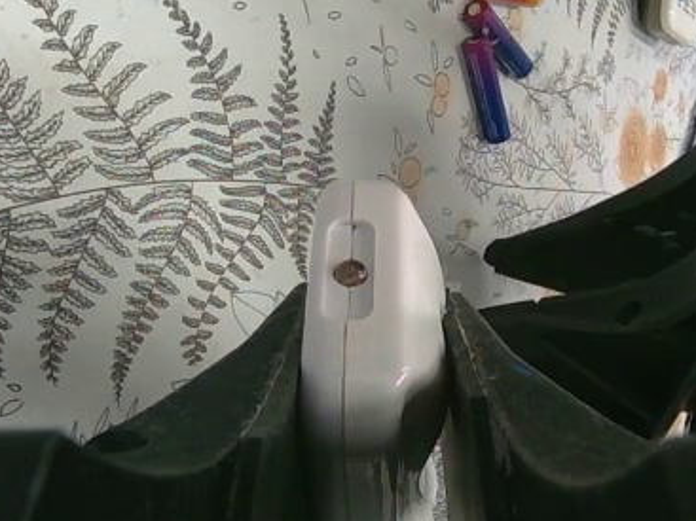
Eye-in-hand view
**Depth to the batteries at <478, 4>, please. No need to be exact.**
~27 centimetres

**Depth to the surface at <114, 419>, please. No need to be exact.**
~19 centimetres

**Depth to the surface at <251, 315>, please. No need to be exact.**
~22 centimetres

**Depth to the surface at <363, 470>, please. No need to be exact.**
~10 centimetres

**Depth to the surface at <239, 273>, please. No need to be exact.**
~21 centimetres

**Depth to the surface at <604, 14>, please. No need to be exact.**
~37 centimetres

